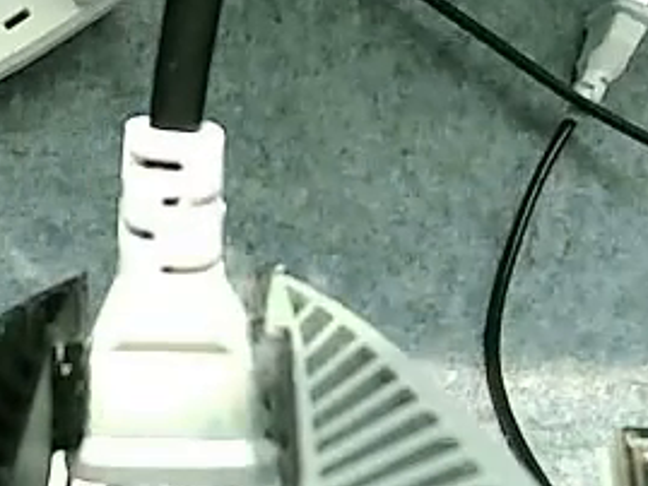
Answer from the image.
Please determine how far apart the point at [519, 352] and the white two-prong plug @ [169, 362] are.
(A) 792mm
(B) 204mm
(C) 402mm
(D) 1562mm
(B)
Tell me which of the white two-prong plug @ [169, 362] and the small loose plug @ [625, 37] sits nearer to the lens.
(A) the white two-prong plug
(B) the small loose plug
(A)
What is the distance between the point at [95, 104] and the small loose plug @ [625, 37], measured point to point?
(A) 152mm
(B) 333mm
(A)
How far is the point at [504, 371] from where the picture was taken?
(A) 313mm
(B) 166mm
(A)
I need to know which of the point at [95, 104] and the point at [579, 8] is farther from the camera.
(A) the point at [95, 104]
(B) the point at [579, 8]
(B)
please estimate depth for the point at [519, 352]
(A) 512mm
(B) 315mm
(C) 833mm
(B)
